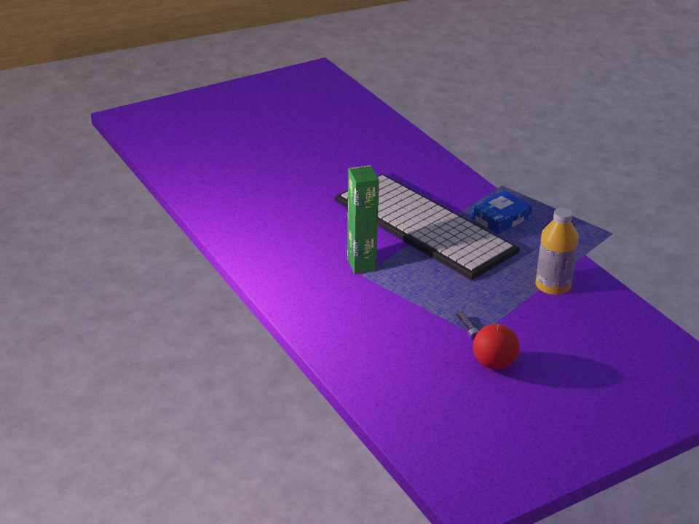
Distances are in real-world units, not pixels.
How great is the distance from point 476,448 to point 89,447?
56.00 inches

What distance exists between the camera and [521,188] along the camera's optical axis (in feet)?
12.803

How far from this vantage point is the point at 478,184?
2344mm

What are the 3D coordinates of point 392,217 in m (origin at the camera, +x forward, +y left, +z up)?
(2.206, -0.080, 0.083)

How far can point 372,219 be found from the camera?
6.647 ft

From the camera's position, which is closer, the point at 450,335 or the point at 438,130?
the point at 450,335

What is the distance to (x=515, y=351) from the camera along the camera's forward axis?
1.844 m

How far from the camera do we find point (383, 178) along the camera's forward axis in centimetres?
232.4

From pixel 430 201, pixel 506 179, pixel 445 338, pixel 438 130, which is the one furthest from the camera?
pixel 438 130

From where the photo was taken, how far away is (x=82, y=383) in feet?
10.059

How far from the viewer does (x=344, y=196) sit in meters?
2.269

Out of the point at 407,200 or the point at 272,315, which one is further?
the point at 407,200

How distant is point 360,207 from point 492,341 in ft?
1.133

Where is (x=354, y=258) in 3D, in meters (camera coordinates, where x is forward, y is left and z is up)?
(2.068, -0.008, 0.006)

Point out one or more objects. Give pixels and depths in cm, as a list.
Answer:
- bolt [467,325]: 194.5 cm
- keyboard [437,230]: 217.3 cm

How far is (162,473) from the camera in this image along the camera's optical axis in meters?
2.803

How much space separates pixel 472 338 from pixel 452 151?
2.235 metres

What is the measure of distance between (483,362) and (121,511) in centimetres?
120.0
